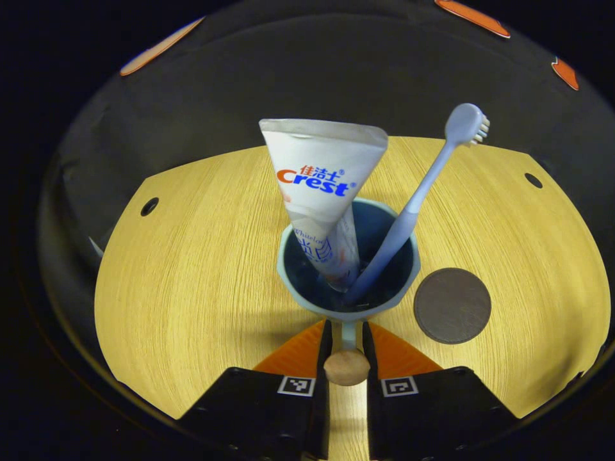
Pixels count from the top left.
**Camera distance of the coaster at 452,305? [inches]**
6.7

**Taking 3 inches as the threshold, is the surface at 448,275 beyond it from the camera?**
Yes

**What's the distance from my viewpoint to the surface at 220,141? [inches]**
15.9

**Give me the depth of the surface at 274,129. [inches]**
2.8

